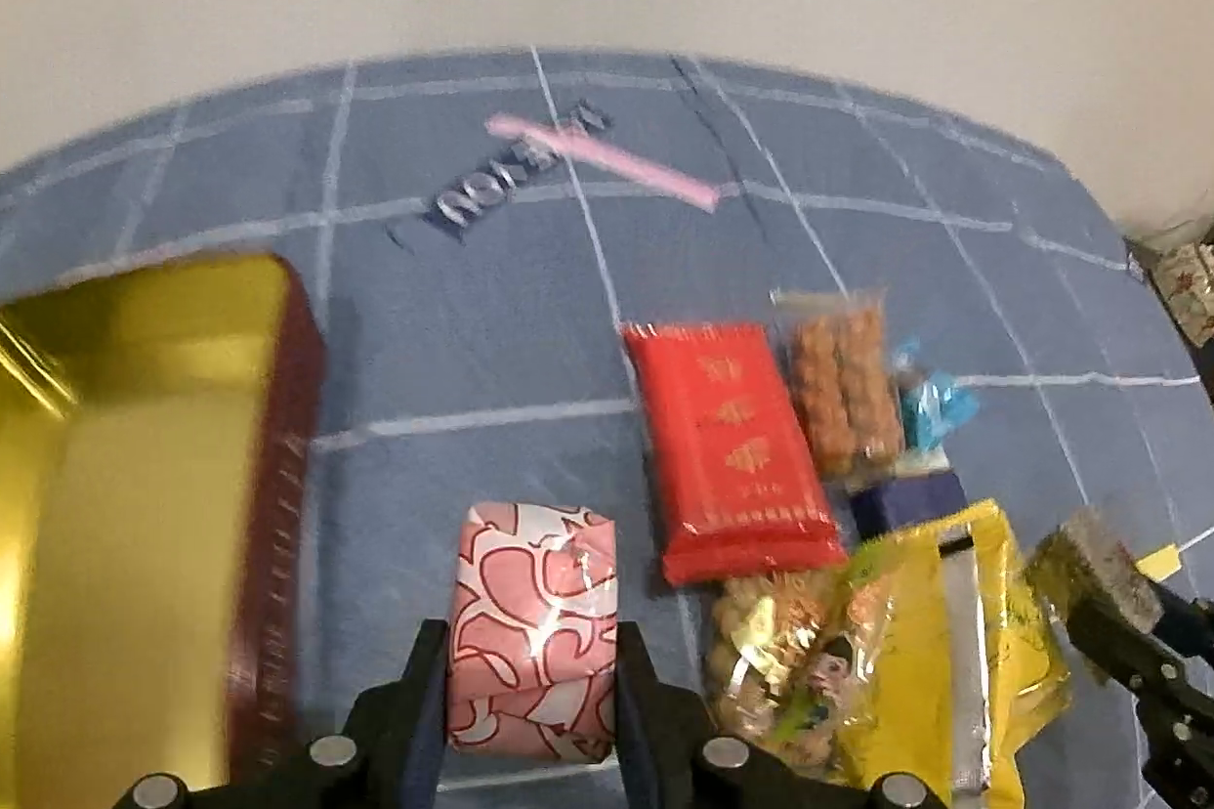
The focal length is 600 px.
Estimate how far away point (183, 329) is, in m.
0.223
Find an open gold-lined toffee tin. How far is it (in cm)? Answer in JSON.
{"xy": [51, 525], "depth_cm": 19.4}
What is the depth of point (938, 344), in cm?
25.2
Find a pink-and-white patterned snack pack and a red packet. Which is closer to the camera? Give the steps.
Pink-and-white patterned snack pack: pixel (534, 618), depth ≈ 11.5 cm
Red packet: pixel (734, 447), depth ≈ 19.6 cm
Depths: 11.5 < 19.6
Closer: pink-and-white patterned snack pack
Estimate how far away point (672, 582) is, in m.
0.180
